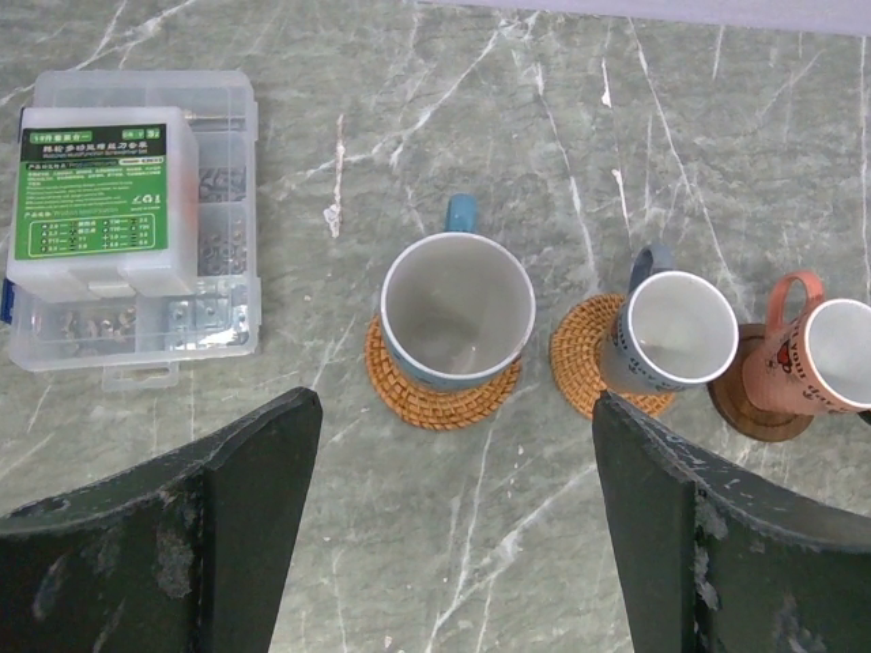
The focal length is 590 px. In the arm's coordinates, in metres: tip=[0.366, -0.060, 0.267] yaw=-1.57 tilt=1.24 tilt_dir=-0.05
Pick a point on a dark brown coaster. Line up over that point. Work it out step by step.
Dark brown coaster: pixel (749, 408)
Going straight down, the gripper lands at: (405, 487)
Offset right in the image ≈ 0.246 m
Offset up in the image ≈ 0.061 m
Image right, in the arm's axes = (cos(yaw), sin(yaw)) = (cos(-1.57), sin(-1.57)) = (0.001, -1.000)
Image up, in the arm's axes = (-sin(yaw), cos(yaw)) = (1.000, 0.001)
Move = offset right × image right + offset up × image up = 0.246 × (0.001, -1.000) + 0.061 × (1.000, 0.001) = (0.061, -0.246) m
Target = tip + move = (0.366, -0.060) + (0.061, -0.246) = (0.427, -0.306) m
Length of the move = √(0.061² + (-0.246)²) = 0.253 m
Lined up before moving (within 0.02 m)? 0.253 ≥ 0.02, so no
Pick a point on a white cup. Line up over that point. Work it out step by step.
White cup: pixel (678, 329)
Going straight down, the gripper lands at: (405, 487)
Offset right in the image ≈ 0.167 m
Offset up in the image ≈ 0.097 m
Image right, in the arm's axes = (cos(yaw), sin(yaw)) = (cos(-1.57), sin(-1.57)) = (0.001, -1.000)
Image up, in the arm's axes = (-sin(yaw), cos(yaw)) = (1.000, 0.001)
Move = offset right × image right + offset up × image up = 0.167 × (0.001, -1.000) + 0.097 × (1.000, 0.001) = (0.097, -0.167) m
Target = tip + move = (0.366, -0.060) + (0.097, -0.167) = (0.463, -0.227) m
Length of the move = √(0.097² + (-0.167)²) = 0.193 m
Lined up before moving (within 0.02 m)? 0.193 ≥ 0.02, so no
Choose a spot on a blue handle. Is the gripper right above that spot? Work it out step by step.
Blue handle: pixel (462, 214)
Going straight down, the gripper lands at: (405, 487)
Offset right in the image ≈ 0.020 m
Offset up in the image ≈ 0.146 m
Image right, in the arm's axes = (cos(yaw), sin(yaw)) = (cos(-1.57), sin(-1.57)) = (0.001, -1.000)
Image up, in the arm's axes = (-sin(yaw), cos(yaw)) = (1.000, 0.001)
Move = offset right × image right + offset up × image up = 0.020 × (0.001, -1.000) + 0.146 × (1.000, 0.001) = (0.146, -0.020) m
Target = tip + move = (0.366, -0.060) + (0.146, -0.020) = (0.512, -0.080) m
Length of the move = √(0.146² + (-0.020)²) = 0.147 m
Lined up (within 0.02 m)? 0.147 ≥ 0.02, so no
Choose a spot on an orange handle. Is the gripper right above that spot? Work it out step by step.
Orange handle: pixel (779, 302)
Going straight down, the gripper lands at: (405, 487)
Offset right in the image ≈ 0.254 m
Offset up in the image ≈ 0.128 m
Image right, in the arm's axes = (cos(yaw), sin(yaw)) = (cos(-1.57), sin(-1.57)) = (0.001, -1.000)
Image up, in the arm's axes = (-sin(yaw), cos(yaw)) = (1.000, 0.001)
Move = offset right × image right + offset up × image up = 0.254 × (0.001, -1.000) + 0.128 × (1.000, 0.001) = (0.128, -0.254) m
Target = tip + move = (0.366, -0.060) + (0.128, -0.254) = (0.494, -0.314) m
Length of the move = √(0.128² + (-0.254)²) = 0.284 m
Lined up (within 0.02 m)? 0.284 ≥ 0.02, so no
